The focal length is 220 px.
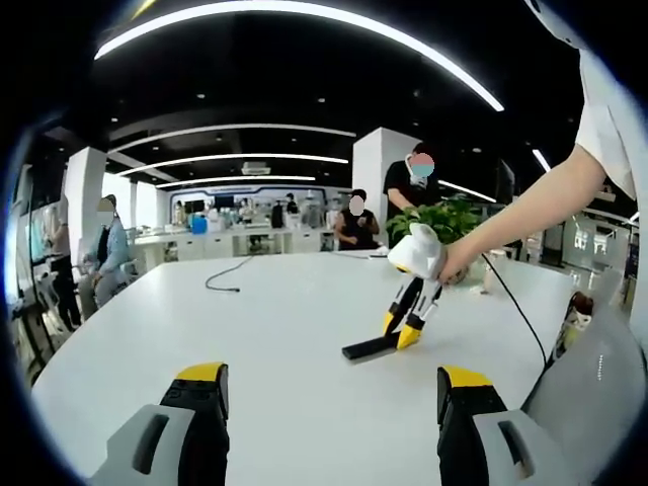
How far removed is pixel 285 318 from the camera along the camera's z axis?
447 mm

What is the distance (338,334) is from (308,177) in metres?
5.19

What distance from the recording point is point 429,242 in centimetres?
29.2

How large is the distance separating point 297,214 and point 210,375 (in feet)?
11.85

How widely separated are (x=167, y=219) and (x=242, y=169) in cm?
251.5

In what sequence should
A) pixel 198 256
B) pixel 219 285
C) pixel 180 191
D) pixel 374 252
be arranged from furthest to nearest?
pixel 180 191 → pixel 198 256 → pixel 374 252 → pixel 219 285

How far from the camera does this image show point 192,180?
4506mm

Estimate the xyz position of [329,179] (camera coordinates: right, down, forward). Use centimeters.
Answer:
(-15.0, -207.5, 512.1)

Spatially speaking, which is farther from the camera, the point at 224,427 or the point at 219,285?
the point at 219,285

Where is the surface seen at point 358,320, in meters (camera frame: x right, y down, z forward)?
(0.051, 0.126, 0.451)

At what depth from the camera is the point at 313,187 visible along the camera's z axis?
503.7 centimetres

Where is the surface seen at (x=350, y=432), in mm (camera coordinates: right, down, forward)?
(17, 186, 179)

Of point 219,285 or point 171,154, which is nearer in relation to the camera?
point 219,285

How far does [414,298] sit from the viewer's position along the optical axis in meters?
0.37

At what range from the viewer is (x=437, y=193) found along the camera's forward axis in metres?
1.60

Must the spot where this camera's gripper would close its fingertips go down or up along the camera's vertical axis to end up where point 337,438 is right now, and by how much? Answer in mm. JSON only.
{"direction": "down", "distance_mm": 137}

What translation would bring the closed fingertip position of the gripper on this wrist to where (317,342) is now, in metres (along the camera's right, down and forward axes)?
(-0.030, 0.093, 0.240)

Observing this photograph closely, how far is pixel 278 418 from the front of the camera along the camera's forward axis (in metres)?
0.19

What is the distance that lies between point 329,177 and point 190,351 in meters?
5.34

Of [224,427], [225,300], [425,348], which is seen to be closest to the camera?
[224,427]

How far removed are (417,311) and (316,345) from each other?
0.18 m

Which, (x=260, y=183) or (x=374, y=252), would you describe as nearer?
(x=374, y=252)

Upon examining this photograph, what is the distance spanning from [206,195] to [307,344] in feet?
18.91

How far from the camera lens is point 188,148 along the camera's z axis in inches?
130.73

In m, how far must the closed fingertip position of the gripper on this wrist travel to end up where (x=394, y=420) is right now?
0.17

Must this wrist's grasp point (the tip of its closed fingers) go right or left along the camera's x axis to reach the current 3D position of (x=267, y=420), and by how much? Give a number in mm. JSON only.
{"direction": "left", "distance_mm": 75}

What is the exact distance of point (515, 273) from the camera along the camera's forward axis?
0.81 metres
